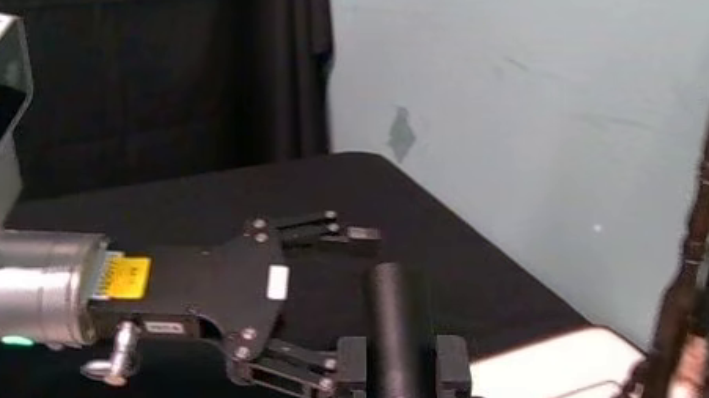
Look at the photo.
| breadth of the yellow sticker (inches) | 0.8 |
| the yellow sticker camera range (inches) | 12.1 |
